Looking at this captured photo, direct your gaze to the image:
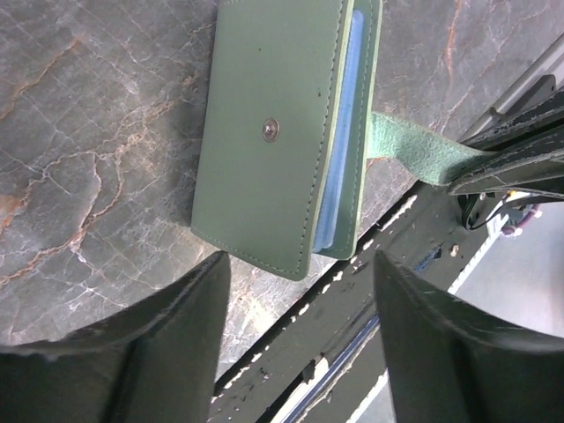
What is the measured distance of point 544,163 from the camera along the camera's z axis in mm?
131

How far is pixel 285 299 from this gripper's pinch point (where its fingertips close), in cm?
9.1

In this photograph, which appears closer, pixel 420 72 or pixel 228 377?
pixel 228 377

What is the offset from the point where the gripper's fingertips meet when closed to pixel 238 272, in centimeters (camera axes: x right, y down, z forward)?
(-3.1, 1.4, 6.0)

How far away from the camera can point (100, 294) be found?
17.0 centimetres

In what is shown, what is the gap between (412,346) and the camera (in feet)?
0.300

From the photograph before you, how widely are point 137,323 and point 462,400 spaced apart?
6.5 cm

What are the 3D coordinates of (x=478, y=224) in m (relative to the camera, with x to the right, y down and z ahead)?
(0.186, 0.012, 0.347)

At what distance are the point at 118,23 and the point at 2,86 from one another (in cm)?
4.8

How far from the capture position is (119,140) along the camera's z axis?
162 mm

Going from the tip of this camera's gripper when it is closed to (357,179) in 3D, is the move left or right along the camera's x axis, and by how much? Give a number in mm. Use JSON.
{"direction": "right", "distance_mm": 22}

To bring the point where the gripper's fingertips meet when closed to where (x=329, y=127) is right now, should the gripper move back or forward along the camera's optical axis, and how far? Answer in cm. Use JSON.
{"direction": "back", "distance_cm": 2.3}

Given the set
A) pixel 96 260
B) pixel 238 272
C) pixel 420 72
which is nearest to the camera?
pixel 96 260

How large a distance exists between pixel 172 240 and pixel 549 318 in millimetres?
611

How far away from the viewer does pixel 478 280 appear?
38.4 cm

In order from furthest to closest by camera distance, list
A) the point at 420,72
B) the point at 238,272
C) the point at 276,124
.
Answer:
the point at 420,72 → the point at 238,272 → the point at 276,124

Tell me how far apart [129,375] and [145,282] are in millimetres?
122

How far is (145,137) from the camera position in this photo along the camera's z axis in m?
0.168

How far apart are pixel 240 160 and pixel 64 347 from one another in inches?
4.05

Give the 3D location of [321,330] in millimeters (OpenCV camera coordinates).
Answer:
(27, 81, 257)

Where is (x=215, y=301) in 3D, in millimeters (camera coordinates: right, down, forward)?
(-21, 28, 121)

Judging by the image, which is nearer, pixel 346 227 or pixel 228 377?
pixel 346 227

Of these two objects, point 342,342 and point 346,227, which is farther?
point 342,342

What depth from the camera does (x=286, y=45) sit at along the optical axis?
0.451ft

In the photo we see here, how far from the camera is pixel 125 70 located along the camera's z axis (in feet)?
0.521

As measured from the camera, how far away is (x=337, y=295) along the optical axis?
260mm

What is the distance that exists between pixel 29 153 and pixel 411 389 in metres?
0.151
